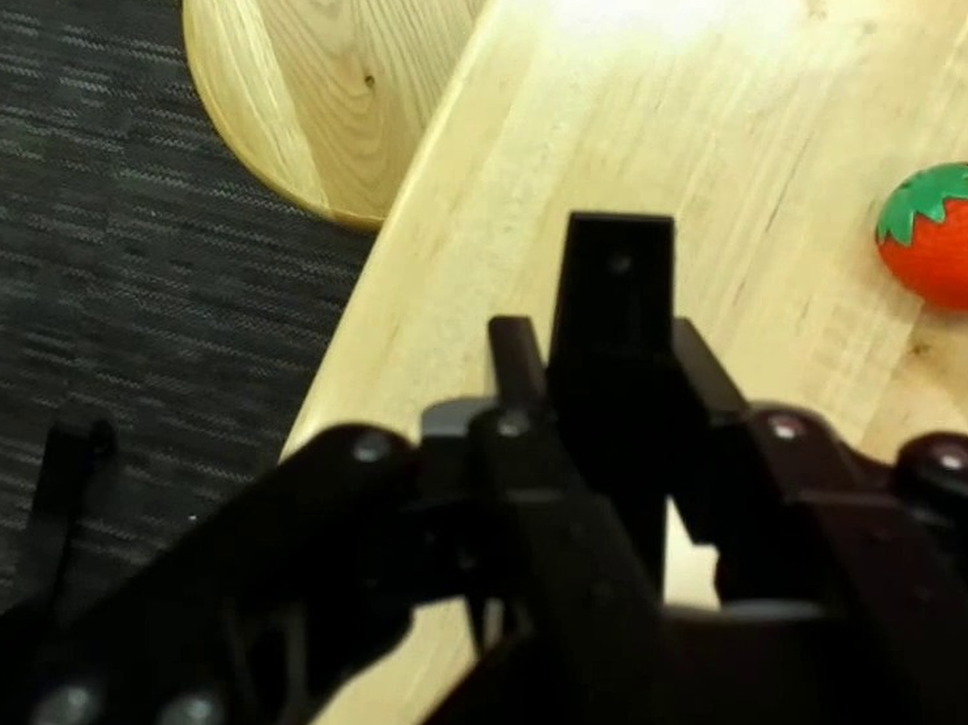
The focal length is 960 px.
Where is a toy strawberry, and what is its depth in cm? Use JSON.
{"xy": [966, 243], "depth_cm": 29.7}
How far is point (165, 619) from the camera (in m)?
0.09
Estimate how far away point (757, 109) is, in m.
0.34
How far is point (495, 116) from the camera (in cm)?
35.3
